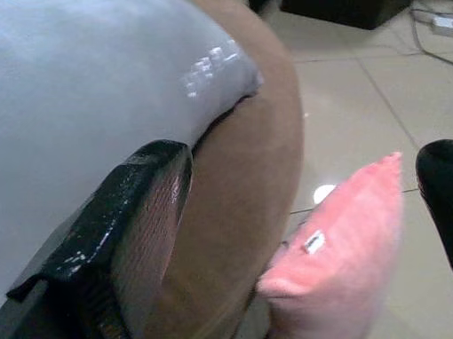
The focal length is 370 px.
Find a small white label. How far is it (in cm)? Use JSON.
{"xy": [314, 243], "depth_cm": 43.2}
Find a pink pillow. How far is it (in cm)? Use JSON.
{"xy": [322, 286], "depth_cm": 40.8}
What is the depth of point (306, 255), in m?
0.419
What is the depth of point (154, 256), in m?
0.077
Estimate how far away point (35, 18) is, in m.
0.245
